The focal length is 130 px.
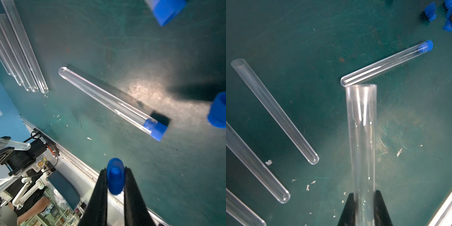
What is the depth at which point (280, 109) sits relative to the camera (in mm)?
186

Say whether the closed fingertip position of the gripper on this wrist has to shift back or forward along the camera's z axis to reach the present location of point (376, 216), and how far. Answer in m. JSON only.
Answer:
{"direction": "back", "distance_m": 0.026}

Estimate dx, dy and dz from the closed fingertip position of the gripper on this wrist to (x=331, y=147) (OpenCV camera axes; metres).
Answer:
(-0.028, -0.007, 0.096)

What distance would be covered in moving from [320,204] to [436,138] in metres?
0.21

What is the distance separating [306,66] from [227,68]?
89 millimetres

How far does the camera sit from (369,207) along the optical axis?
3.63 inches

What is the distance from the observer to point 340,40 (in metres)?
0.19

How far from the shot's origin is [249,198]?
183 mm

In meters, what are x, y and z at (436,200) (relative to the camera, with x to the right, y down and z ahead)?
(0.173, 0.147, 0.189)

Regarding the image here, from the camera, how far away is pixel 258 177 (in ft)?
0.60

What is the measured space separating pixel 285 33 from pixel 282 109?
0.309ft

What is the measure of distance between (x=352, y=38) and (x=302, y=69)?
3.27 inches

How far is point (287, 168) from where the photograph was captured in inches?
7.28

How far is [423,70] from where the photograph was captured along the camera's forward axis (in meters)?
0.19

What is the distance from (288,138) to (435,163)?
239 millimetres

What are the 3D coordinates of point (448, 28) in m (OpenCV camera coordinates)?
(0.191, -0.139, 0.193)

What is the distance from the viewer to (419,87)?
19.2 centimetres

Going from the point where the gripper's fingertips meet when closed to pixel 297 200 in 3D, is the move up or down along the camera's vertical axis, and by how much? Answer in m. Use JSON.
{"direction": "down", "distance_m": 0.058}

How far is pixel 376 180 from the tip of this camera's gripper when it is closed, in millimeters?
113

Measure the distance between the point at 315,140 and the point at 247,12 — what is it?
17.2 centimetres

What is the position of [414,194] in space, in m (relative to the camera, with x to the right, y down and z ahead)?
(0.127, 0.129, 0.188)

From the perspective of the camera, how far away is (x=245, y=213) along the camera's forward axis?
182 millimetres
